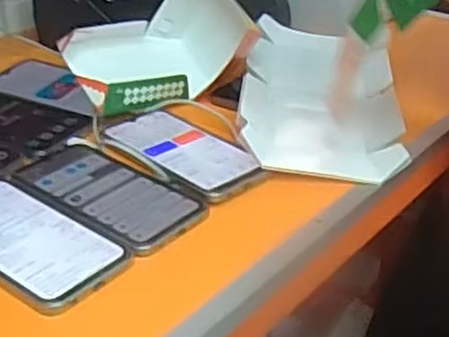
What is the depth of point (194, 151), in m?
0.676
